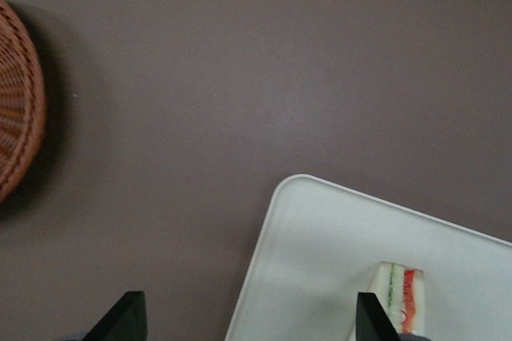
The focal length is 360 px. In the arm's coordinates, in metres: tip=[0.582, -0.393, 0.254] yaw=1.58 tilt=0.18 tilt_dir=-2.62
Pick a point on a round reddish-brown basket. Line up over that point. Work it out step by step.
Round reddish-brown basket: pixel (13, 76)
Where the gripper would land: (287, 225)
Error right in the image ≈ -0.320 m
Error up in the image ≈ 0.178 m
Image right, in the arm's axes = (cos(yaw), sin(yaw)) = (cos(1.58), sin(1.58)) = (-0.009, 1.000)
Image up, in the arm's axes = (-sin(yaw), cos(yaw)) = (-1.000, -0.009)
Move = error right × image right + error up × image up = -0.320 × (-0.009, 1.000) + 0.178 × (-1.000, -0.009) = (-0.175, -0.322) m
Target = tip + move = (0.582, -0.393) + (-0.175, -0.322) = (0.407, -0.715) m
Length of the move = √((-0.175)² + (-0.322)²) = 0.366 m
Lined up to begin with (within 0.02 m)? 0.366 ≥ 0.02, so no
